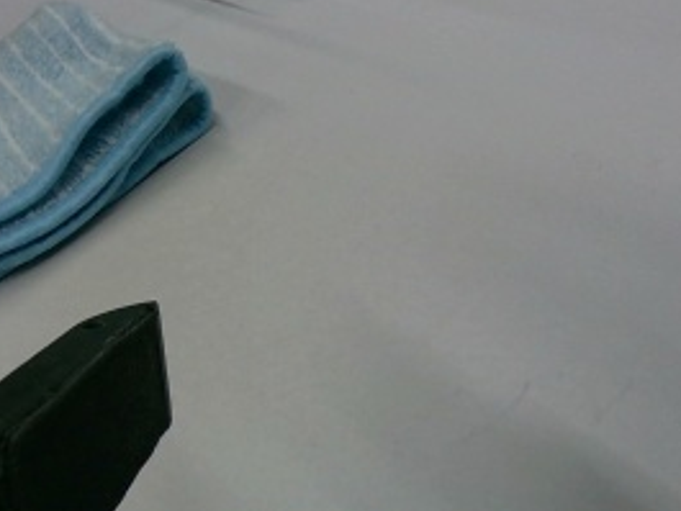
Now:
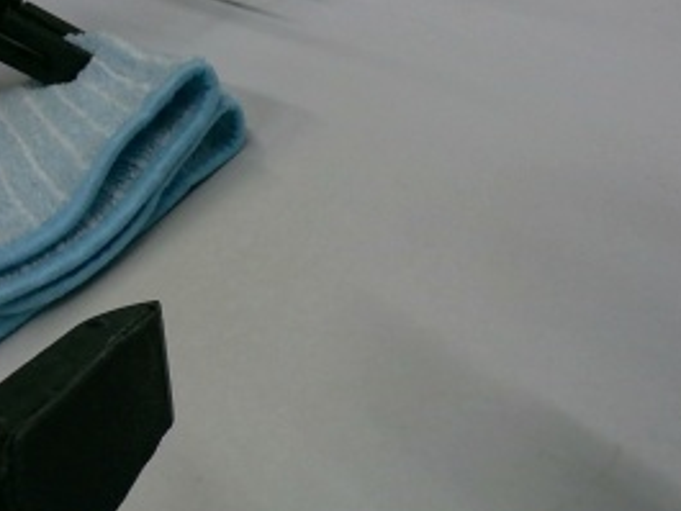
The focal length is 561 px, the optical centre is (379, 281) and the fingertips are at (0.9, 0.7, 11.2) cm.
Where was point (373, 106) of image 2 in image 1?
[336, 93]
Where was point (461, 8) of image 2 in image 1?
[426, 7]
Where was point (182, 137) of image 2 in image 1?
[151, 116]
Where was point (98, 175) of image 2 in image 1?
[68, 149]
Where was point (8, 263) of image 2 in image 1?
out of view
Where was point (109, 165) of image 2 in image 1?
[79, 140]
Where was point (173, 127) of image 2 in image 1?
[143, 107]
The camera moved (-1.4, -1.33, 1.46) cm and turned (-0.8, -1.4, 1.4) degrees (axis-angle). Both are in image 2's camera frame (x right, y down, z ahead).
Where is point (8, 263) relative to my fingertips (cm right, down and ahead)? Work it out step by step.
Same point in image 1: out of view, so can't triangulate
Depth ~ 18.8 cm
Right of the camera = (x - centre x) * depth / focal length = (8 - 379) * 18.8 / 561 = -12.4 cm
Down from the camera = (y - centre y) * depth / focal length = (263 - 281) * 18.8 / 561 = -0.6 cm
Offset = (right, down, depth) - fingertips = (-12.4, -0.6, 18.8) - (0.9, 0.7, 11.2) = (-13.3, -1.3, 7.6) cm
Would closing now pinch that exact spot? no
